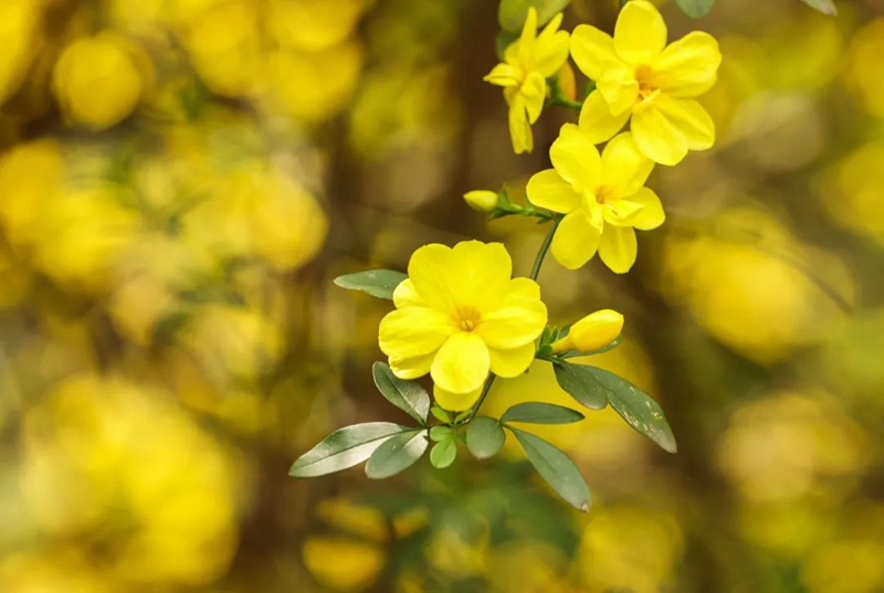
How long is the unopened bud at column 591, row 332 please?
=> 0.8 in
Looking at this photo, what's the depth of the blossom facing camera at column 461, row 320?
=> 10.6 in
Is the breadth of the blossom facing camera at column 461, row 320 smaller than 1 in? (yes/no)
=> no
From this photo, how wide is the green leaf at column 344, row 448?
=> 0.4 in
